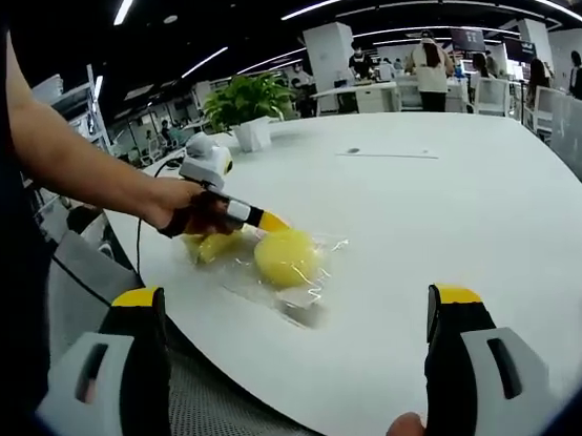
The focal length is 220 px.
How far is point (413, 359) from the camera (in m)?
0.138
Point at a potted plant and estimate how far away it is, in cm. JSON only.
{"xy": [245, 101], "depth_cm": 71.4}
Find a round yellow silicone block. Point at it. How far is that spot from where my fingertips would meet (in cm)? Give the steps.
Where the fingertips would meet: pixel (315, 282), depth ≈ 12.8 cm
Round yellow silicone block: pixel (287, 258), depth ≈ 25.4 cm
Forward = object depth − fingertip depth = 25.4 − 12.8 = 12.6 cm
Right of the fingertips ≈ -2.2 cm
Down from the fingertips ≈ 2.3 cm
Distance = √(forward² + right² + down²) = √(12.6² + (-2.2)² + 2.3²) = 13.0 cm
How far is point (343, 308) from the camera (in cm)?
21.6
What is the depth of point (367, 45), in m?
5.335
